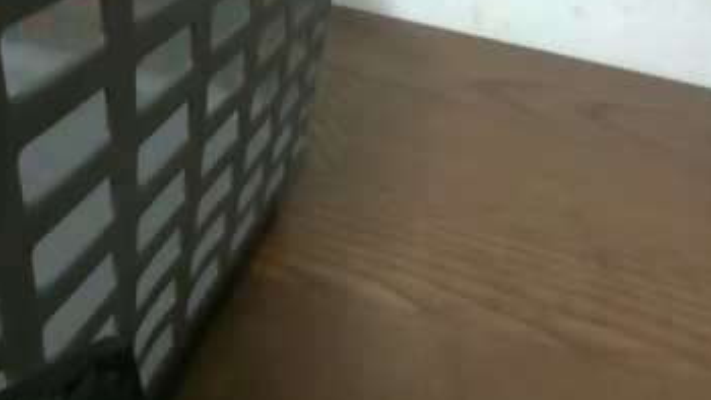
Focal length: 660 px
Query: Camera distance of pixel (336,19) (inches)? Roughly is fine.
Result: 24 in
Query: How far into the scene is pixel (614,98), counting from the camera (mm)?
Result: 528 mm
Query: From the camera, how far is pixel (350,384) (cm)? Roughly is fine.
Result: 30 cm
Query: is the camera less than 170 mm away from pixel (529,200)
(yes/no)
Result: no
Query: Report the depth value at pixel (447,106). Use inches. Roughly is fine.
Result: 19 in
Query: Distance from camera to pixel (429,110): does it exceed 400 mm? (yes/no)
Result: yes
